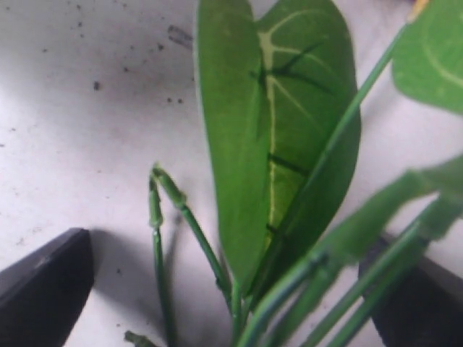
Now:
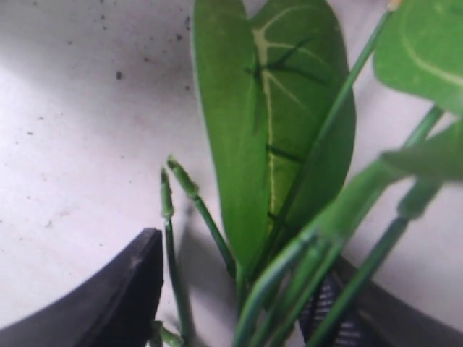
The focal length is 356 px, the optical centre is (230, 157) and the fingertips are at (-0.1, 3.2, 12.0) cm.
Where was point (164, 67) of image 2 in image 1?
[145, 77]
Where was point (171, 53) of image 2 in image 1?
[153, 62]
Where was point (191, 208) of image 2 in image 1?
[179, 217]
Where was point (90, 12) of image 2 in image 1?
[66, 18]
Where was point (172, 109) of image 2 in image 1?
[154, 120]
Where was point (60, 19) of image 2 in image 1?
[33, 25]
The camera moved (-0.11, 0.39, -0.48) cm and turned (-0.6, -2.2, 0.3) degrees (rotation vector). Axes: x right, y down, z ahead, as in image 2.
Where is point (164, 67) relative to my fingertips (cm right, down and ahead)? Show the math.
Same point in image 1: (145, 77)
Lens distortion: small
Without the rotation = (145, 77) rotated by (0.6, 2.2, -0.3) degrees = (159, 74)
Disparity in y = 74 - 67 = 7 px, too small to triangulate
Depth: about 12.7 cm
Right of the camera = (x - centre x) * depth / focal length = (164 - 230) * 12.7 / 356 = -2.4 cm
Down from the camera = (y - centre y) * depth / focal length = (67 - 157) * 12.7 / 356 = -3.2 cm
From the fingertips = (right, down, depth) - fingertips = (-2.4, -3.2, 12.7) - (-0.1, 3.2, 12.0) = (-2.3, -6.4, 0.7) cm
Between the fingers? no
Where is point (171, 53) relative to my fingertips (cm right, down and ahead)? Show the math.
Same point in image 1: (153, 62)
Lens distortion: small
Without the rotation = (153, 62) rotated by (0.6, 2.2, -0.3) degrees = (166, 59)
Disparity in y = 59 - 53 = 6 px, too small to triangulate
Depth: about 12.6 cm
Right of the camera = (x - centre x) * depth / focal length = (171 - 230) * 12.6 / 356 = -2.1 cm
Down from the camera = (y - centre y) * depth / focal length = (53 - 157) * 12.6 / 356 = -3.7 cm
From the fingertips = (right, down, depth) - fingertips = (-2.1, -3.7, 12.6) - (-0.1, 3.2, 12.0) = (-2.0, -6.9, 0.6) cm
Between the fingers? no
